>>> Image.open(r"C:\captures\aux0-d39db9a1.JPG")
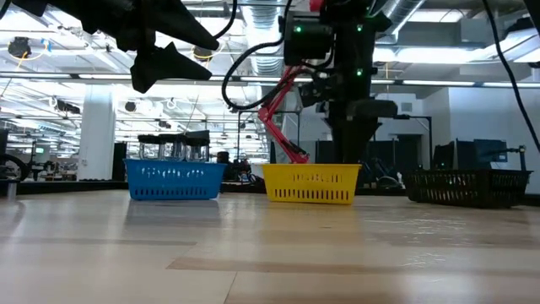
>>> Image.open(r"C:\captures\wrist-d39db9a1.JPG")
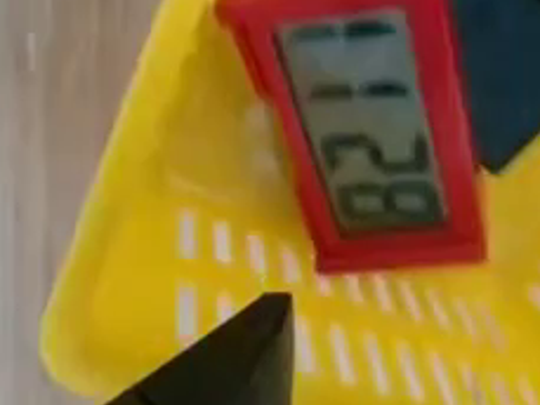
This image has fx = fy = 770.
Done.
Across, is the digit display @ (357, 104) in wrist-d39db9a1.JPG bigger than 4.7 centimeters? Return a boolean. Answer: False
